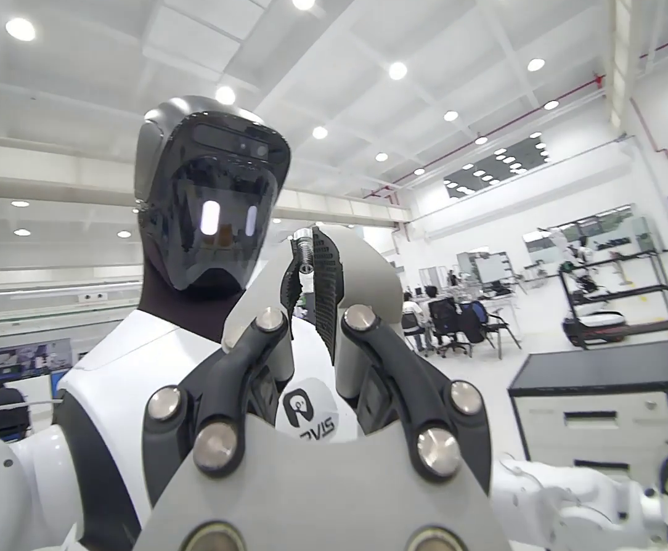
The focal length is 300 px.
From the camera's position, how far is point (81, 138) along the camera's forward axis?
149.38 inches

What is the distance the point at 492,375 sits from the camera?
3485mm

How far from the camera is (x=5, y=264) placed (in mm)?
4771

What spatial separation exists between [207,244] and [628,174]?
7.410 m

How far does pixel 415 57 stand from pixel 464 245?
4.380 meters

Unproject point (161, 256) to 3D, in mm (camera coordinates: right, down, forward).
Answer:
(-197, -21, 329)

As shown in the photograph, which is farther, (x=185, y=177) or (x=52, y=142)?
(x=52, y=142)

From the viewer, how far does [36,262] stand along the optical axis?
16.540 ft

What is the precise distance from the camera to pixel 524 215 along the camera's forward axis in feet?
20.352

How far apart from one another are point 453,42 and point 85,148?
18.073ft

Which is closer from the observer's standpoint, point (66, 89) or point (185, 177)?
point (185, 177)

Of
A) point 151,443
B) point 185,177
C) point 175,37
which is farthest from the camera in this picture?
point 175,37

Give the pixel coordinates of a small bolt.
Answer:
(302,252)

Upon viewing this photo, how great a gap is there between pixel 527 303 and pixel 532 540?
5456 millimetres

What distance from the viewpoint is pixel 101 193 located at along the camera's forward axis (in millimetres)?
4085

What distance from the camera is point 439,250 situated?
7.486 m

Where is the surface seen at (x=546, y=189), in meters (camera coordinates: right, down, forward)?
(4.407, -1.766, 5.896)

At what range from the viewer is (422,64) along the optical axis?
4.093m
